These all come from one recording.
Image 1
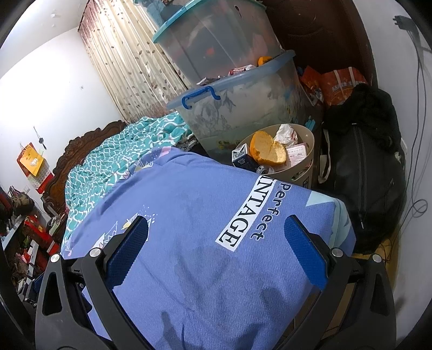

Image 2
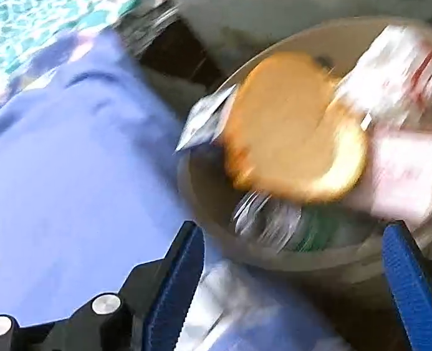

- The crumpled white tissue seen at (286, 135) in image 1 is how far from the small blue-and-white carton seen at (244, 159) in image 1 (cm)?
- Estimated: 13.3cm.
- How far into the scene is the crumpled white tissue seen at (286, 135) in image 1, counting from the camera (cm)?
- Its depth is about 39.5cm.
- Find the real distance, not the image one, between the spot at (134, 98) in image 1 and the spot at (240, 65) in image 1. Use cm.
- Estimated: 180.5cm.
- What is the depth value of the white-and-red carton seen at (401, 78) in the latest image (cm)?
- Maybe 23.0cm.
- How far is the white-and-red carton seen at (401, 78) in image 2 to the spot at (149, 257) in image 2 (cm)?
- Close to 19.7cm.
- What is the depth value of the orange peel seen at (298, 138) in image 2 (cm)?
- 23.4cm from the camera.
